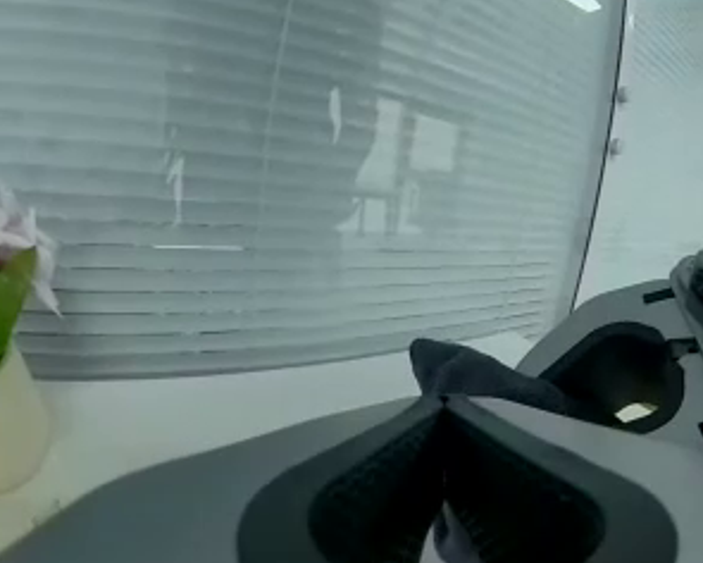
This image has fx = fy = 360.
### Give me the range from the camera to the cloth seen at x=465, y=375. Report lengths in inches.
~5.7 in.

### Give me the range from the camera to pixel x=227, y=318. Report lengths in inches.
~15.0 in.

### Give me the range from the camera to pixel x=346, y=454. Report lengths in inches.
~3.2 in.

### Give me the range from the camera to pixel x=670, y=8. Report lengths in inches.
~16.9 in.

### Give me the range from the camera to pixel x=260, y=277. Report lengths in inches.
~14.9 in.

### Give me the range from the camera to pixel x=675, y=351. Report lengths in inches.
~4.7 in.

